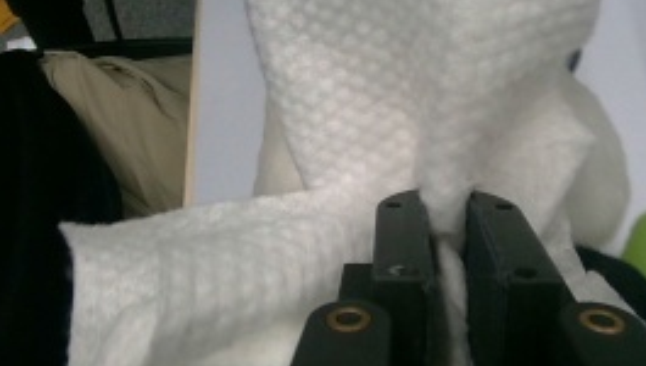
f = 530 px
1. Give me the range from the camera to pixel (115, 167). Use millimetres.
383 mm.
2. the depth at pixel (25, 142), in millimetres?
329 mm.
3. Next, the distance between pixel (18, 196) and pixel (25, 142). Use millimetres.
35 mm.
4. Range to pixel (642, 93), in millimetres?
259 mm.
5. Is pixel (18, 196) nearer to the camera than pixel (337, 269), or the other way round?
Pixel (337, 269).
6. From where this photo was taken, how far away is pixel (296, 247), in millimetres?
110 mm.
